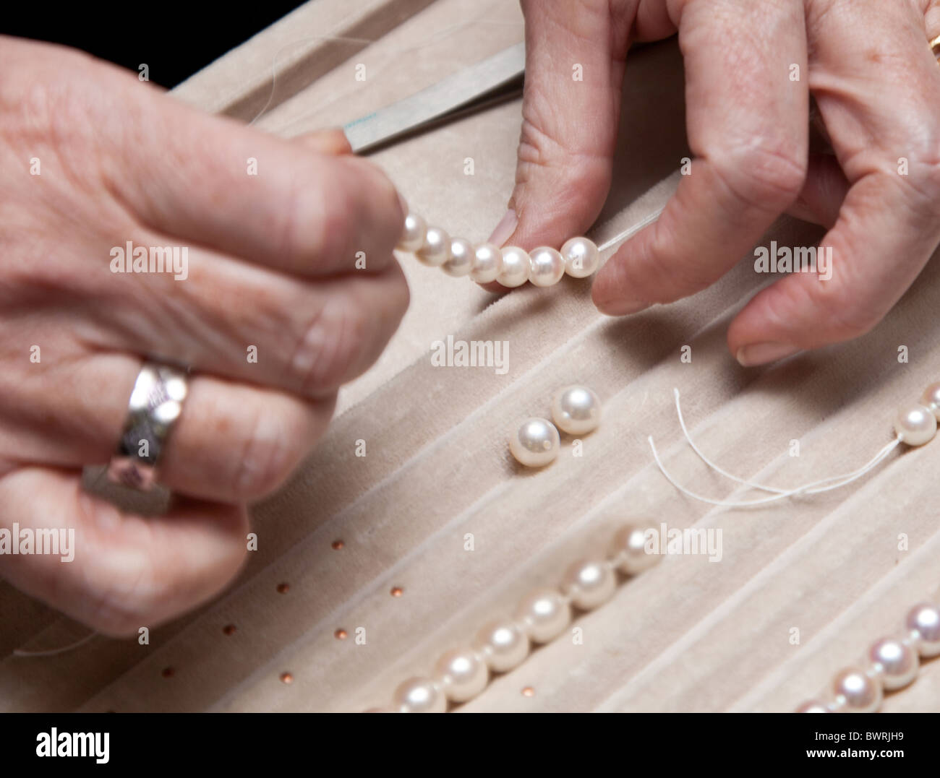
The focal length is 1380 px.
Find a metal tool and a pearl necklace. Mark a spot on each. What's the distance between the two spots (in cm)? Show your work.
Metal tool: at (442, 100), depth: about 29.8 cm
Pearl necklace: at (522, 628), depth: about 23.6 cm
Gap in the image plane: about 10.4 cm
Depth gap = 29.8 - 23.6 = 6.2 cm
Total distance = sqrt(gap in the image plane^2 + depth gap^2) = sqrt(10.4^2 + 6.2^2) = 12.1 cm
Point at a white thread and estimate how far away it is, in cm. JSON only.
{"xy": [752, 485], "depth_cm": 24.2}
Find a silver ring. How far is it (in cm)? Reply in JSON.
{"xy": [147, 424], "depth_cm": 20.2}
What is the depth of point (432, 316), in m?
0.275
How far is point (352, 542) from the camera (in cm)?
24.1
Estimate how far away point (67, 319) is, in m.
0.201
